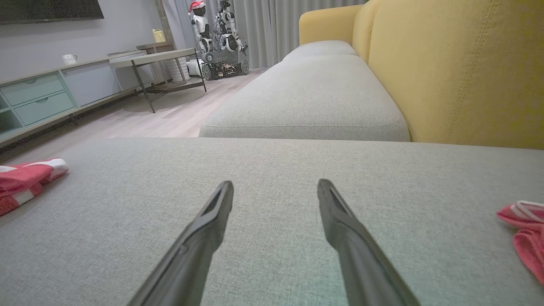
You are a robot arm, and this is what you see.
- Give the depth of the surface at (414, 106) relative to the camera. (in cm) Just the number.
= 50
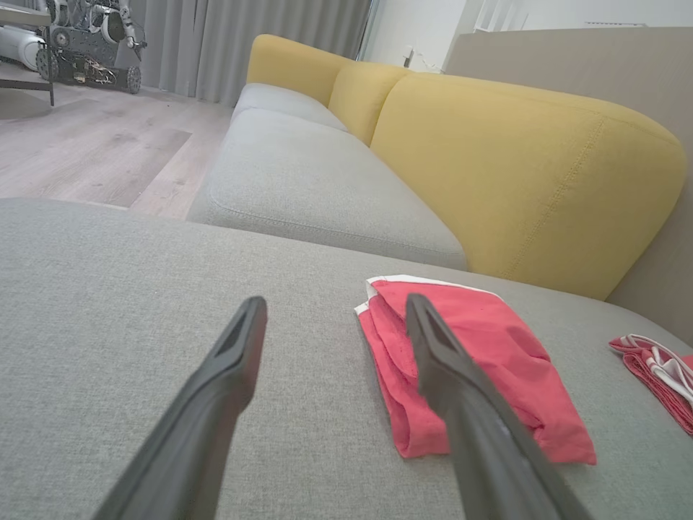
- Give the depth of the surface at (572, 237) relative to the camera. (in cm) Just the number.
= 68
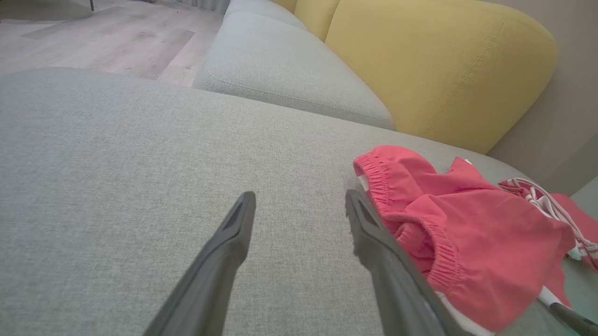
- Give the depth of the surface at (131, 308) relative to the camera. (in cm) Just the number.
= 13
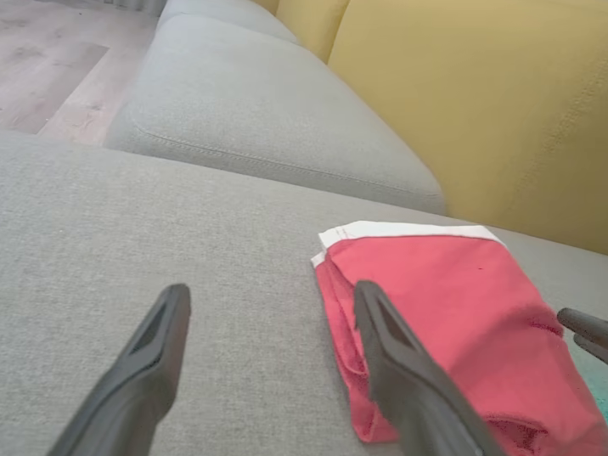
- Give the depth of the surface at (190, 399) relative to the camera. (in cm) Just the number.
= 19
